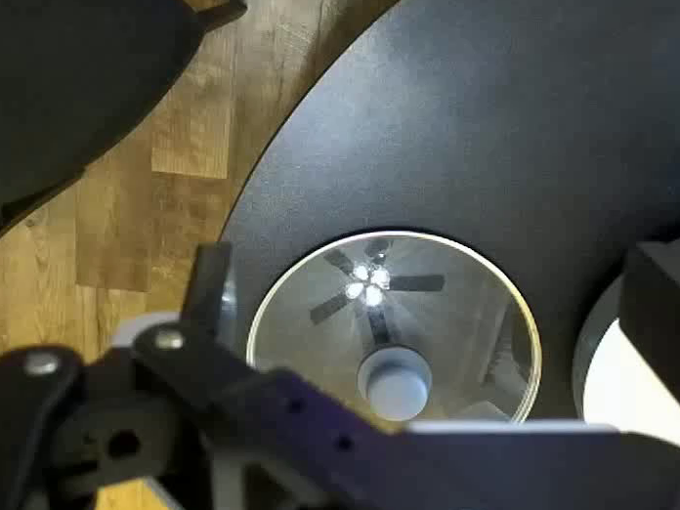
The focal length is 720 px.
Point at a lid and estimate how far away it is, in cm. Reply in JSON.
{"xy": [394, 316], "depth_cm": 64.9}
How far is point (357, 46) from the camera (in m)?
0.584
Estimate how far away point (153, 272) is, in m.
1.521
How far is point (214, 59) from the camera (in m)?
1.378
